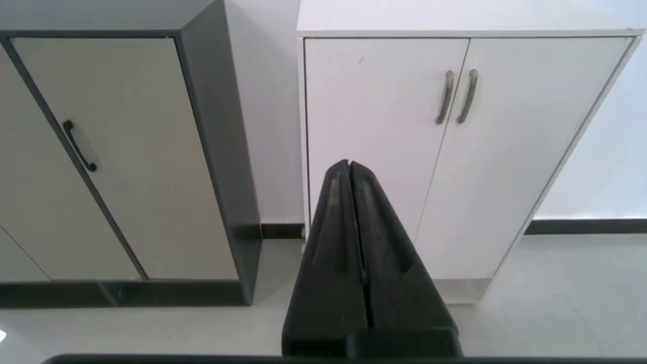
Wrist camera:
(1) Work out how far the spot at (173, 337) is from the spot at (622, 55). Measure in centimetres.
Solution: Roughly 114.2 cm
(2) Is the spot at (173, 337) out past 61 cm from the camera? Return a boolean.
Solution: True
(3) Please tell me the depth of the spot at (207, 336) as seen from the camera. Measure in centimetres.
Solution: Roughly 90.9 cm
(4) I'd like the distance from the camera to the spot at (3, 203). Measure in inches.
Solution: Roughly 27.0 in
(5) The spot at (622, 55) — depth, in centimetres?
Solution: Roughly 50.1 cm
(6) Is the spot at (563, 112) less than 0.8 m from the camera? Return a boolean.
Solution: True
